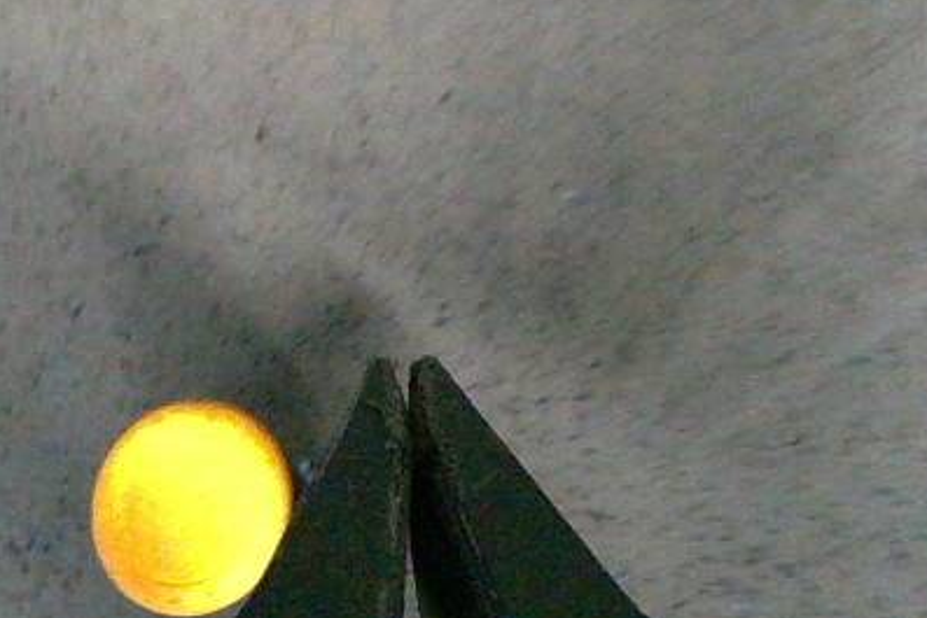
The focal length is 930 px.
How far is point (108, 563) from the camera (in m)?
0.164
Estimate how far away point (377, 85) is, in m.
0.274
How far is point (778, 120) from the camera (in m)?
0.251
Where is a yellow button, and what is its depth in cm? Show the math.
Pixel: (192, 504)
Endpoints: (140, 604), (238, 408)
Apparent size = √((238 - 140)² + (604 - 408)²) = 219 px
True size ≈ 3.7 cm
Distance = focal length · true size / apparent size = 930 · 3.7 / 219 = 15.7 cm
